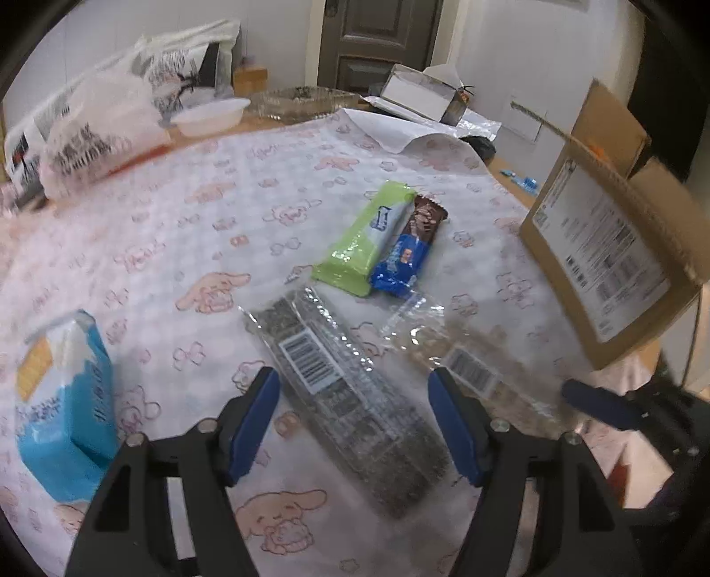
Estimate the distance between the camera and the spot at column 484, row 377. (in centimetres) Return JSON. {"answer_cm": 13.5}
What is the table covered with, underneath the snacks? A checked cloth with cartoon animals
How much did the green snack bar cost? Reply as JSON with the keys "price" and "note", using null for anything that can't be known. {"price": null, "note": "The photo doesn't show what the green snack bar cost."}
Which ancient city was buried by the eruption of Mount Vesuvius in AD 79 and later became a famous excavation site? Pompeii was buried by the eruption of Mount Vesuvius in AD 79.
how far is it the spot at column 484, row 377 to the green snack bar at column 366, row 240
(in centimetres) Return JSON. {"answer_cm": 11.2}
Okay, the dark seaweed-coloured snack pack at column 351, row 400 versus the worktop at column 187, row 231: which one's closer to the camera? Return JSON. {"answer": "dark seaweed-coloured snack pack"}
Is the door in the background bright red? No, it's dark brownish grey.
